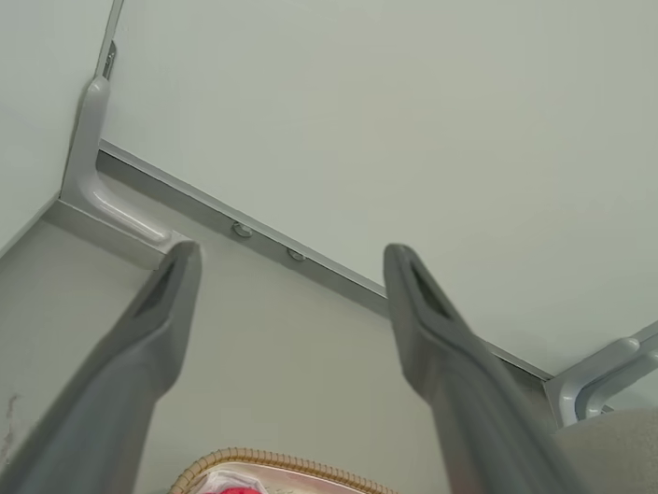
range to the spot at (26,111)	0.363 m
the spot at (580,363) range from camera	0.889 m
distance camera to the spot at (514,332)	0.851 m
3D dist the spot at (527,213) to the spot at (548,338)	0.288 m
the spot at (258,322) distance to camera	0.707 m
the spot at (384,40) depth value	0.540 m
